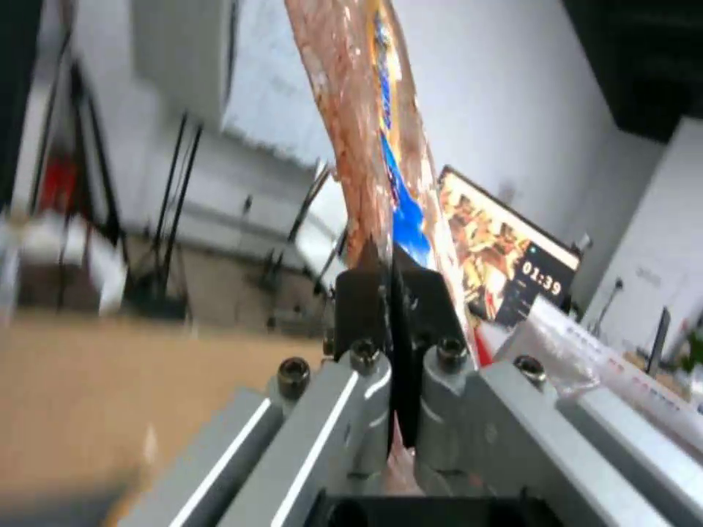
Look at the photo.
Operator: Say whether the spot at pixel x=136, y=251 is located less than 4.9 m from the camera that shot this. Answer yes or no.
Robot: Yes
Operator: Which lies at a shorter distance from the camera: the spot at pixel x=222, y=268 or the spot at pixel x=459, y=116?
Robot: spot at pixel x=222, y=268
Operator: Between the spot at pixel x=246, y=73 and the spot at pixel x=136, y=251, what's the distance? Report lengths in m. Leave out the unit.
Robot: 1.23
